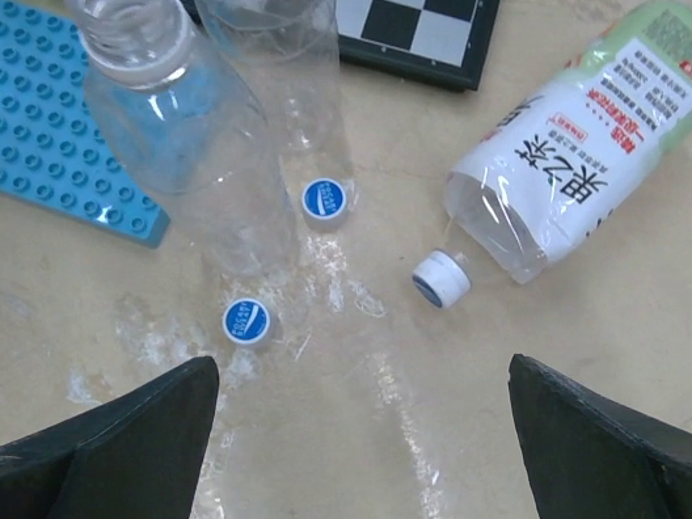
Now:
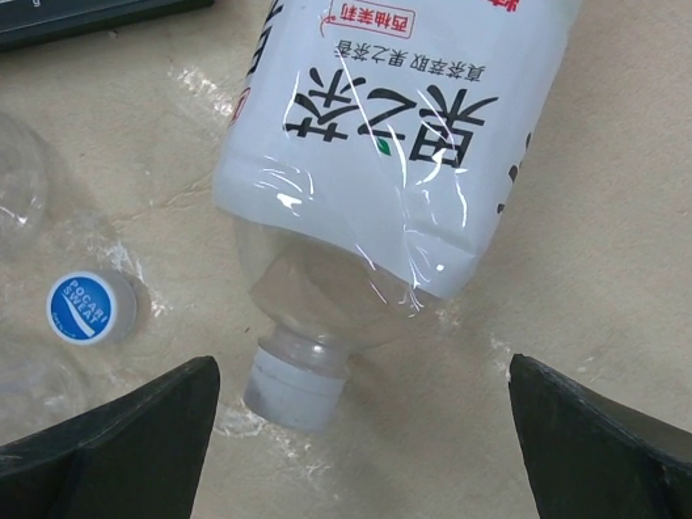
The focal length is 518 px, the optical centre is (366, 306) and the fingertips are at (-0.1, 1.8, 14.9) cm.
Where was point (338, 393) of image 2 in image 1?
[465, 290]
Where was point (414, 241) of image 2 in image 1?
[547, 226]
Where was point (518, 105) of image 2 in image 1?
[613, 192]
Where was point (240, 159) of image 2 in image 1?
[486, 153]
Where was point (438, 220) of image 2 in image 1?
[561, 223]
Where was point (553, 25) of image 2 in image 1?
[640, 168]
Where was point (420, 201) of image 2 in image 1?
[557, 210]
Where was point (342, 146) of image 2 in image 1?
[534, 171]
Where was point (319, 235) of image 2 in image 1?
[508, 202]
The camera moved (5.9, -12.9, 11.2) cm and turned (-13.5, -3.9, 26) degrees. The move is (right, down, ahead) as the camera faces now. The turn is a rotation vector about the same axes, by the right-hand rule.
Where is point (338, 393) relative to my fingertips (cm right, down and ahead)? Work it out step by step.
In image 1: (465, 290)
Lens distortion: small
Corrected for the turn = (465, 290) rotated by (13.5, 3.9, -26) degrees = (460, 114)
Disparity in y = 114 - 393 = -279 px
Pixels from centre = 114 - 306 = -192 px
Depth = (focal length * move down - pixels from centre * move ahead) / disparity = (518 * (-12.9) - (-192) * 11.2) / (-279) = (-6682.2 - (-2150.4)) / (-279) = -4531.8 / (-279) = 16.2 cm
Right of the camera = (x - centre x) * depth / focal length = (338 - 366) * 16.2 / 518 = -0.9 cm
Down from the camera = (y - centre y) * depth / focal length = (393 - 306) * 16.2 / 518 = 2.7 cm
Offset = (right, down, depth) - fingertips = (-0.9, 2.7, 16.2) - (-0.1, 1.8, 14.9) = (-0.8, 0.9, 1.3) cm
Between the fingers? maybe
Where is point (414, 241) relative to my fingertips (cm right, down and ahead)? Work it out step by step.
In image 1: (547, 226)
Lens distortion: small
Corrected for the turn = (547, 226) rotated by (13.5, 3.9, -26) degrees = (515, 3)
Disparity in y = 3 - 241 = -238 px
Pixels from centre = 3 - 306 = -303 px
Depth = (focal length * move down - pixels from centre * move ahead) / disparity = (518 * (-12.9) - (-303) * 11.2) / (-238) = (-6682.2 - (-3393.6)) / (-238) = -3288.6 / (-238) = 13.8 cm
Right of the camera = (x - centre x) * depth / focal length = (414 - 366) * 13.8 / 518 = 1.3 cm
Down from the camera = (y - centre y) * depth / focal length = (241 - 306) * 13.8 / 518 = -1.7 cm
Offset = (right, down, depth) - fingertips = (1.3, -1.7, 13.8) - (-0.1, 1.8, 14.9) = (1.4, -3.5, -1.1) cm
Between the fingers? no
